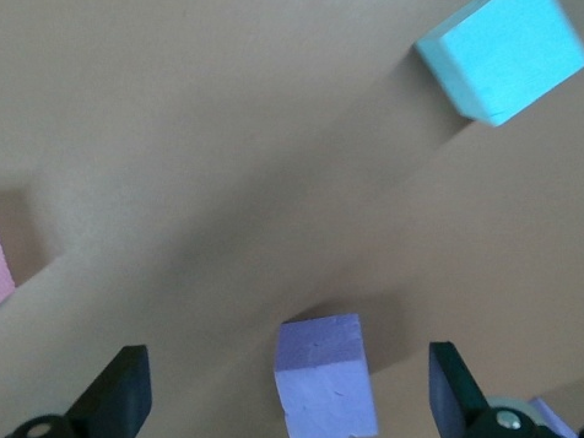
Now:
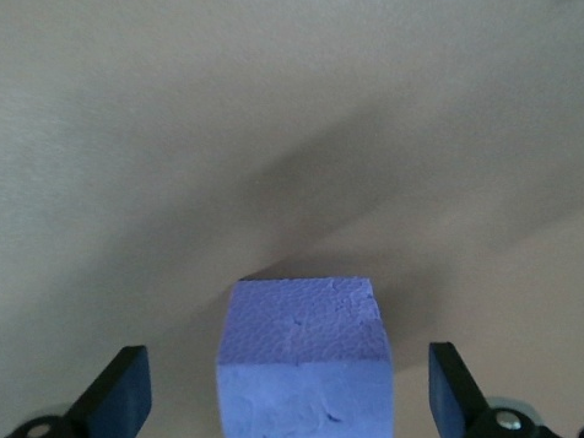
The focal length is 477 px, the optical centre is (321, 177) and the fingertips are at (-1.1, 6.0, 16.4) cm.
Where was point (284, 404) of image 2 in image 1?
[311, 389]
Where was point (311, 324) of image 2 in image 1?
[322, 345]
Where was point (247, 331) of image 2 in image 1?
[288, 353]
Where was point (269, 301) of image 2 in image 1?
[299, 334]
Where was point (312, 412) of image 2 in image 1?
[327, 392]
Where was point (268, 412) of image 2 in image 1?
[304, 394]
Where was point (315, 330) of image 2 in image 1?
[324, 348]
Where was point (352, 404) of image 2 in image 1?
[347, 385]
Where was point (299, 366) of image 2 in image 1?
[316, 368]
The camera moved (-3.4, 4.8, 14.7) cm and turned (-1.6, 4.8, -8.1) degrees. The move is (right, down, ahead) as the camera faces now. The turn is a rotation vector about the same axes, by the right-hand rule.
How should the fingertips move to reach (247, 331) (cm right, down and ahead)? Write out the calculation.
Match in image 1: (288, 353)
Lens distortion: small, but there's too little parallax to triangulate reliably
Estimated depth ≈ 16.8 cm
Right of the camera = (x − centre x) × depth / focal length = (247 − 321) × 16.8 / 477 = -2.6 cm
Down from the camera = (y − centre y) × depth / focal length = (331 − 177) × 16.8 / 477 = 5.4 cm
From the fingertips = (right, down, depth) − fingertips = (-2.6, 5.4, 16.8) − (-1.1, 6.0, 16.4) = (-1.5, -0.6, 0.4) cm
Between the fingers? yes
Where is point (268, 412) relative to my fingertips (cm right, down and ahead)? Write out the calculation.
Match in image 1: (304, 394)
Lens distortion: small
With the camera's turn undone = (304, 394) rotated by (1.6, -4.8, 8.1) degrees = (235, 373)
Parallax in y = 373 − 412 = -39 px
Pixels from centre = 373 − 177 = 196 px
Depth = (focal length × move down − pixels from centre × move ahead) / parallax = (477 × 4.8 − 196 × 14.7) / (-39) = (2289.6 − 2881.2) / (-39) = -591.6 / (-39) = 15.2 cm
Right of the camera = (x − centre x) × depth / focal length = (268 − 321) × 15.2 / 477 = -1.7 cm
Down from the camera = (y − centre y) × depth / focal length = (412 − 177) × 15.2 / 477 = 7.5 cm
From the fingertips = (right, down, depth) − fingertips = (-1.7, 7.5, 15.2) − (-1.1, 6.0, 16.4) = (-0.6, 1.5, -1.2) cm
Between the fingers? maybe
